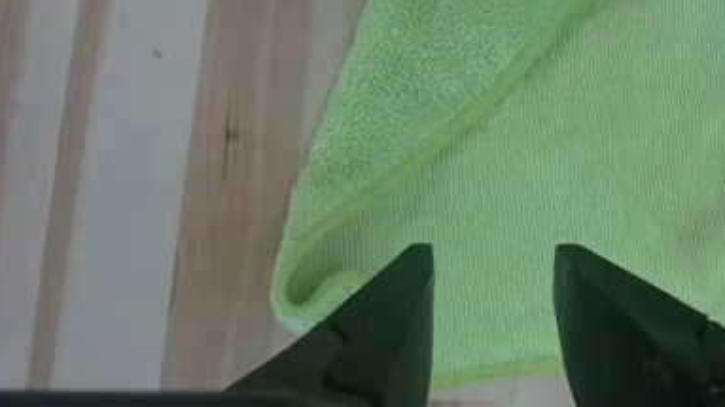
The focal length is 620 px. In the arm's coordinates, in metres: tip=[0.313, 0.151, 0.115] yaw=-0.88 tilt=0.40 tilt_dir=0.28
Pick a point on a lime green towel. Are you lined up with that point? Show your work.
Lime green towel: pixel (619, 91)
Spot straight below the gripper: (406, 213)
Error right in the image ≈ 0.088 m
Error up in the image ≈ 0.049 m
Image right, in the arm's axes = (cos(yaw), sin(yaw)) = (cos(-0.88), sin(-0.88)) = (0.637, -0.771)
Image up, in the arm's axes = (-sin(yaw), cos(yaw)) = (0.771, 0.637)
Move = error right × image right + error up × image up = 0.088 × (0.637, -0.771) + 0.049 × (0.771, 0.637) = (0.094, -0.037) m
New position = tip + move = (0.313, 0.151) + (0.094, -0.037) = (0.407, 0.114) m
Length of the move = √(0.094² + (-0.037)²) = 0.101 m
Lined up (within 0.02 m)? 0.101 ≥ 0.02, so no
